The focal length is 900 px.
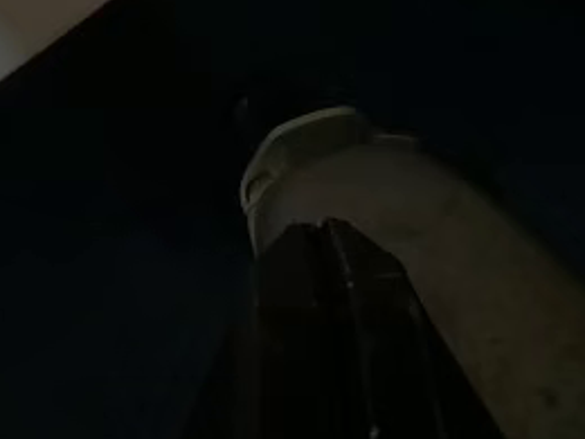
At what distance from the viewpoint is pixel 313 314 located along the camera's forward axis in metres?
0.085

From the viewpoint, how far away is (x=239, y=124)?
62.1cm

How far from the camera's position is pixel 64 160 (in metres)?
0.622

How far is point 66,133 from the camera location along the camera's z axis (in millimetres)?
619

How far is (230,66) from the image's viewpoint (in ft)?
2.019

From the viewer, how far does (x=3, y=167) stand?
62.0 centimetres

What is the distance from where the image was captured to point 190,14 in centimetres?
60.6

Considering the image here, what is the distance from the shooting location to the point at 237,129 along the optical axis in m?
0.624

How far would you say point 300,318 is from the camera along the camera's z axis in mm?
84
